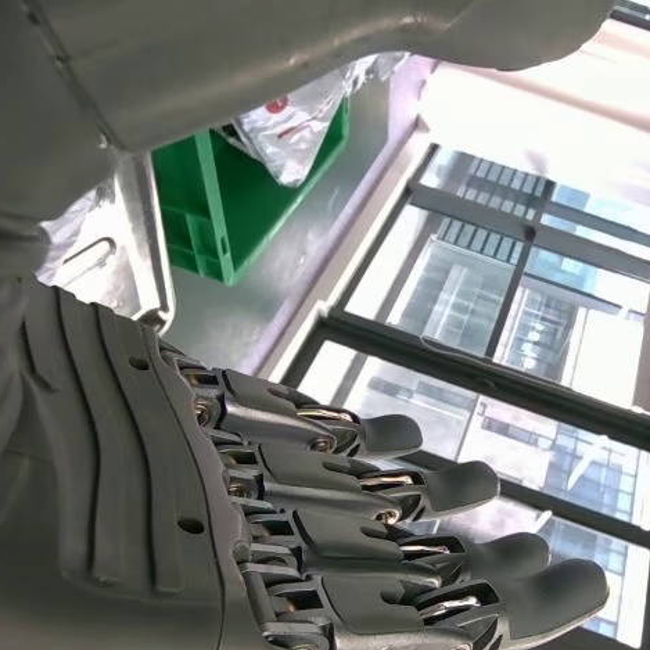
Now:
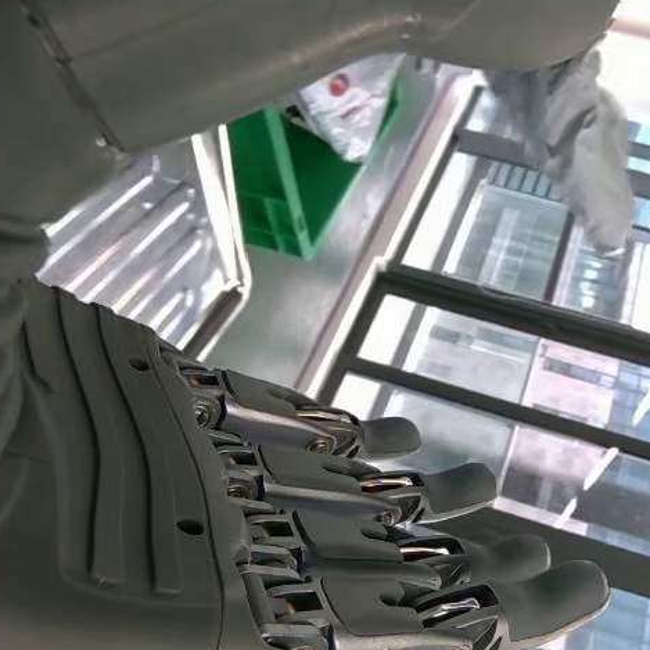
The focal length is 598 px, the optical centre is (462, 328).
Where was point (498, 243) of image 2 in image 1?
[444, 298]
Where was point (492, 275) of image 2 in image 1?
[437, 329]
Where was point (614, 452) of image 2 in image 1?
[548, 515]
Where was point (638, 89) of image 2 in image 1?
[591, 162]
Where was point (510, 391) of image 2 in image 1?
[447, 448]
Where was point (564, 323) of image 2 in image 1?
[504, 381]
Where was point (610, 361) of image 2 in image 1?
[548, 422]
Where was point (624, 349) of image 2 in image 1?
[562, 411]
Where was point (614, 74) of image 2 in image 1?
[565, 145]
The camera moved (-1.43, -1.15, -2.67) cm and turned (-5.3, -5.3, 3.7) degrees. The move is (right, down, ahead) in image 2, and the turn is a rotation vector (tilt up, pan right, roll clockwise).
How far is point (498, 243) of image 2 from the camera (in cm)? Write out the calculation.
In image 1: (444, 298)
Lens distortion: small
Corrected for the turn = (444, 298) rotated by (5.3, 5.3, -3.7) degrees = (496, 241)
Parallax in x = 496 − 498 = -2 px, too small to triangulate
Depth by eye ≈ 352.4 cm
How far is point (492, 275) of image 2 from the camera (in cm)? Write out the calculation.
In image 1: (437, 329)
Lens distortion: small
Corrected for the turn = (437, 329) rotated by (5.3, 5.3, -3.7) degrees = (491, 273)
Parallax in y = 273 − 275 = -2 px, too small to triangulate
Depth by eye ≈ 340.1 cm
